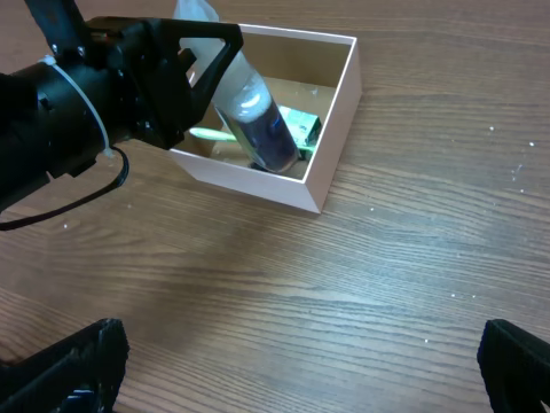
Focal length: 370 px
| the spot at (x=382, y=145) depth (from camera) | 47.5 cm |
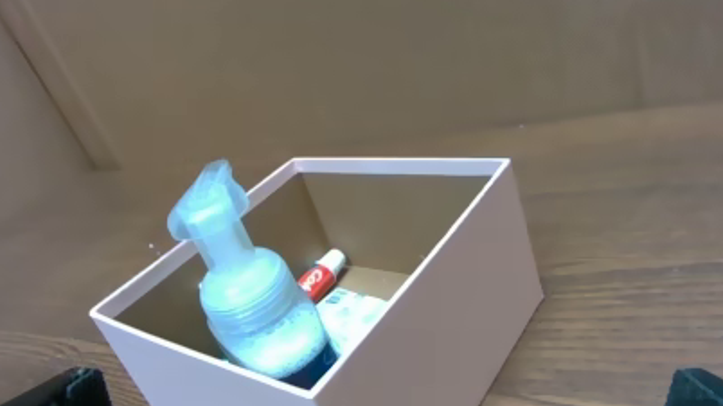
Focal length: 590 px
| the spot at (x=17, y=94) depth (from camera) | 96.6 cm |
